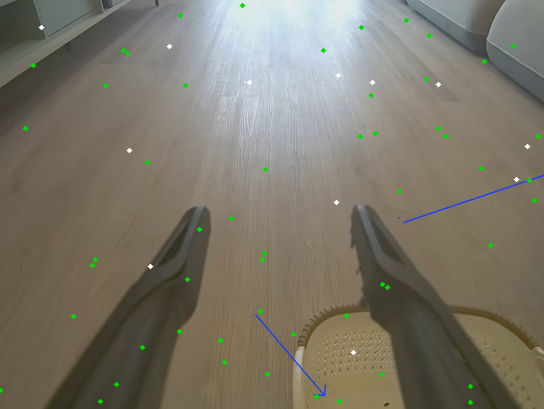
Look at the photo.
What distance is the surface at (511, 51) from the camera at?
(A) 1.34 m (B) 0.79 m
A
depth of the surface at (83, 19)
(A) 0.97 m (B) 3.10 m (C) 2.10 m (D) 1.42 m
D
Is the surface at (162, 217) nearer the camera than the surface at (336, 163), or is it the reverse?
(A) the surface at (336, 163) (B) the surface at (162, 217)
B
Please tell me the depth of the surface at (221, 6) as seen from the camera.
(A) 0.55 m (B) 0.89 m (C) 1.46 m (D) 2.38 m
D
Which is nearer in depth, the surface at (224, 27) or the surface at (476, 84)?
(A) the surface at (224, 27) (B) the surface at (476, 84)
B
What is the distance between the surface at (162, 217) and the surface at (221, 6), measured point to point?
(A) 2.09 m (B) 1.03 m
A
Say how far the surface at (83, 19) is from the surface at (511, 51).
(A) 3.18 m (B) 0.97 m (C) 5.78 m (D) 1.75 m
D
